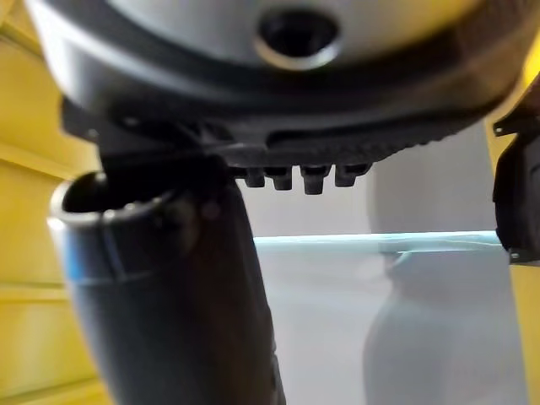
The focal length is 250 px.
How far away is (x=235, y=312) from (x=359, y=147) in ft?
0.179

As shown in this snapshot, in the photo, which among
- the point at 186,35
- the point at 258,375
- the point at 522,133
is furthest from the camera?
the point at 522,133

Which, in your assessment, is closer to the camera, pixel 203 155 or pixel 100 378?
pixel 203 155

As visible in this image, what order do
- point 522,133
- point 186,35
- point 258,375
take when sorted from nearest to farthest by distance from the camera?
point 186,35 < point 258,375 < point 522,133

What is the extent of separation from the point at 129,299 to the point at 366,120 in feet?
0.213

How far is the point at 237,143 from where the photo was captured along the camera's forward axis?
6.4cm

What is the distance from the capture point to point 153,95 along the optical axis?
0.054 m

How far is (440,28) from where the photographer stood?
4.9 cm

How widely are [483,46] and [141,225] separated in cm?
8.0

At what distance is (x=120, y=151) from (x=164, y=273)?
32 millimetres

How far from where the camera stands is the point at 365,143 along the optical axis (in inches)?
2.68

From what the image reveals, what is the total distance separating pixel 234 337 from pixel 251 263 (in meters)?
0.019

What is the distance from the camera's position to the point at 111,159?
2.39 inches

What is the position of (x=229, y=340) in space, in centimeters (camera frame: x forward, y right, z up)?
(6.3, -1.1, -3.3)

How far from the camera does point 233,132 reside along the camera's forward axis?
0.061m

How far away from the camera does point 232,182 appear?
0.215 feet

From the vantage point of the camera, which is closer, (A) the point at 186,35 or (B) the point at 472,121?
(A) the point at 186,35

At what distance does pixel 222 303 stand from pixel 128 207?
3.0 centimetres

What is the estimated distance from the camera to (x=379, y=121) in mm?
62

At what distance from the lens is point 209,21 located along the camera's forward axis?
0.048 m

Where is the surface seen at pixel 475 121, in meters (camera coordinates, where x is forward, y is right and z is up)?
(0.076, 0.060, 0.026)

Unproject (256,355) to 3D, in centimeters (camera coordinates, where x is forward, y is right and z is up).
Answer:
(7.2, -0.5, -4.2)

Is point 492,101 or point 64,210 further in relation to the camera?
point 492,101
